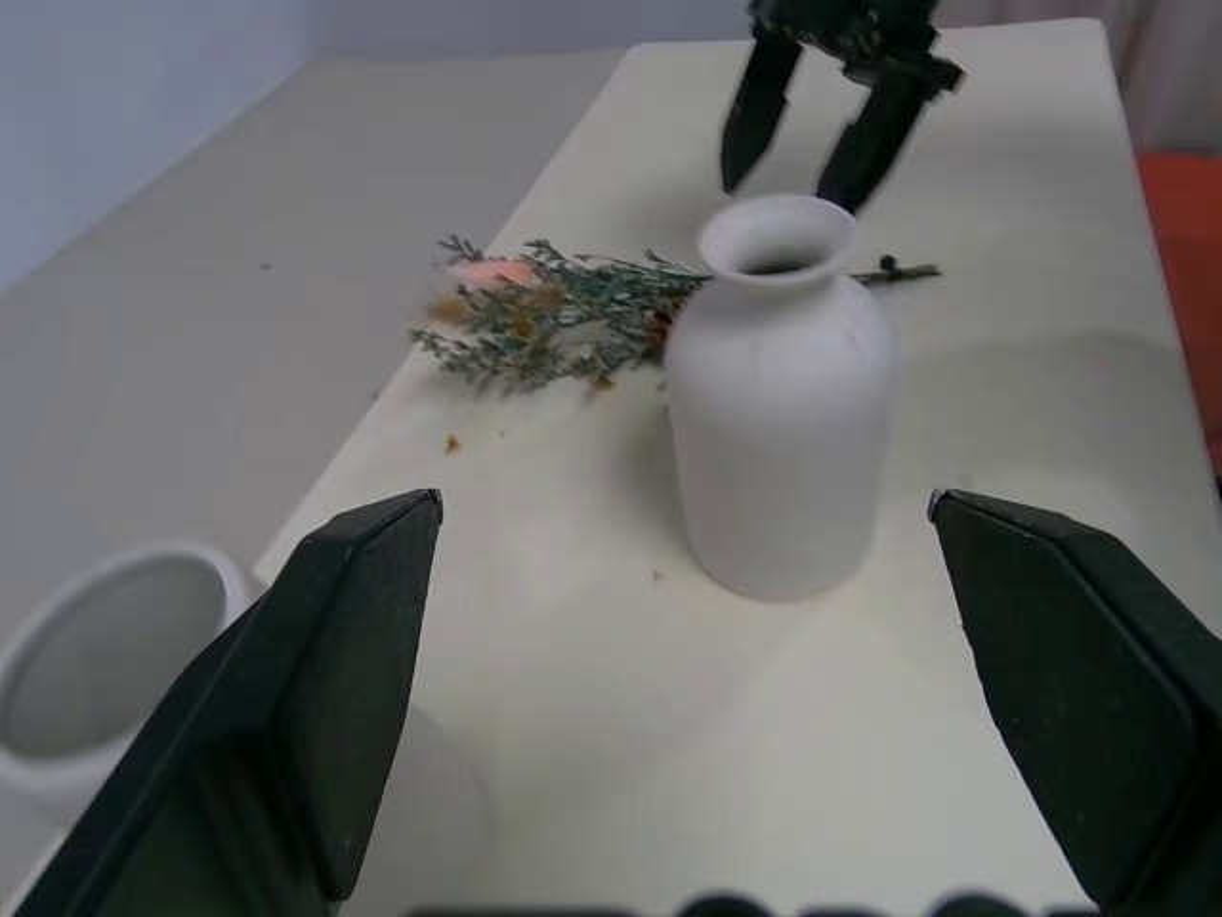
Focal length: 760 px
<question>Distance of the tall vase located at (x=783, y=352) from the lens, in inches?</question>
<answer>8.5 inches</answer>
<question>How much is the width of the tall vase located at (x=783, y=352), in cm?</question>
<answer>7.1 centimeters</answer>
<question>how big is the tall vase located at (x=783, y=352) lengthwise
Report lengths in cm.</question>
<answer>14.0 centimeters</answer>
